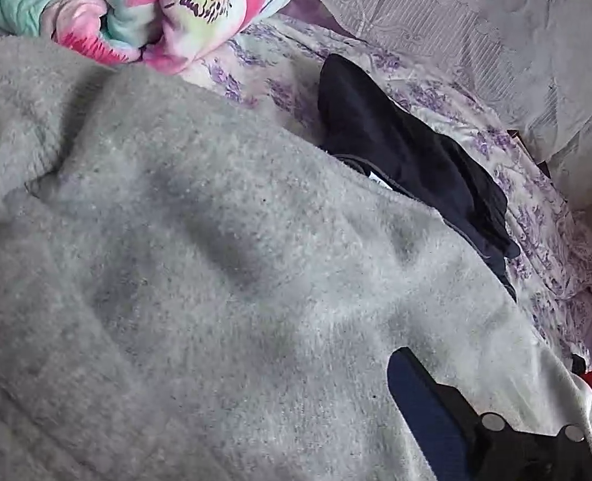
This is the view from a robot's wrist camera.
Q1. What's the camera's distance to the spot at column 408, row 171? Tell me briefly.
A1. Looks like 26.8 cm.

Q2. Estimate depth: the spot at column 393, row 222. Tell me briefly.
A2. 15.9 cm from the camera.

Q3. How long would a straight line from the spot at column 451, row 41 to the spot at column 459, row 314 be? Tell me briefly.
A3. Around 50.2 cm, point to point.

